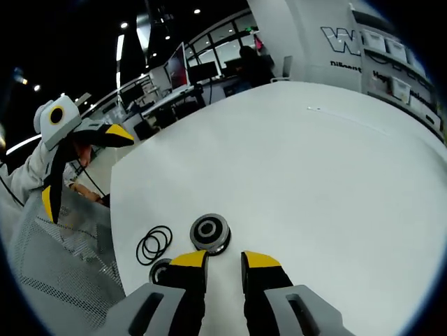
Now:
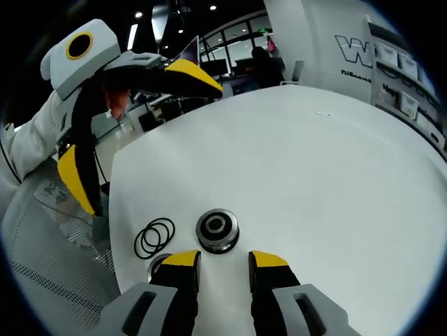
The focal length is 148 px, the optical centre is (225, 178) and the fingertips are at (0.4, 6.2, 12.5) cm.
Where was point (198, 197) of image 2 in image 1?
[192, 203]
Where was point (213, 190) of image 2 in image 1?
[206, 195]
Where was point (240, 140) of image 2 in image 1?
[231, 143]
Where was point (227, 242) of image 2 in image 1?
[220, 244]
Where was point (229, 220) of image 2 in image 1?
[220, 223]
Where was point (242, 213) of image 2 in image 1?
[233, 216]
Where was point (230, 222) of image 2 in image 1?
[221, 225]
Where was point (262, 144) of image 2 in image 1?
[253, 146]
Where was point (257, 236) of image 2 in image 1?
[250, 236]
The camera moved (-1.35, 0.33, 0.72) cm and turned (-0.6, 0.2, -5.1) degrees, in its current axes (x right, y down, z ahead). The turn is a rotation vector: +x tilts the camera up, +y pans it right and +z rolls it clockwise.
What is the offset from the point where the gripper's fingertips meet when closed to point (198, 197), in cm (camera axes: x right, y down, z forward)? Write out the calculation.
Match in image 1: (192, 203)
Lens distortion: small
Corrected for the turn = (192, 203) rotated by (0.6, -0.2, 5.1) degrees = (189, 198)
Disparity in x = 189 − 198 = -9 px, too small to triangulate
Depth ≈ 19.6 cm
Right of the camera = (x − centre x) × depth ÷ focal length = (198 − 225) × 19.6 ÷ 148 = -3.6 cm
Down from the camera = (y − centre y) × depth ÷ focal length = (197 − 178) × 19.6 ÷ 148 = 2.5 cm
Offset = (right, down, depth) − fingertips = (-3.6, 2.5, 19.6) − (0.4, 6.2, 12.5) = (-4.0, -3.7, 7.1) cm
Would closing now pinch that exact spot? no
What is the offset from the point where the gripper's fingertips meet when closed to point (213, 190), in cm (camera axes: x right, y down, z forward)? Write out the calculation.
Match in image 1: (206, 195)
Lens distortion: small
Corrected for the turn = (206, 195) rotated by (0.6, -0.2, 5.1) degrees = (204, 192)
Disparity in x = 204 − 213 = -9 px, too small to triangulate
Depth ≈ 19.9 cm
Right of the camera = (x − centre x) × depth ÷ focal length = (213 − 225) × 19.9 ÷ 148 = -1.6 cm
Down from the camera = (y − centre y) × depth ÷ focal length = (190 − 178) × 19.9 ÷ 148 = 1.6 cm
Offset = (right, down, depth) − fingertips = (-1.6, 1.6, 19.9) − (0.4, 6.2, 12.5) = (-2.0, -4.6, 7.4) cm
Would closing now pinch that exact spot? no
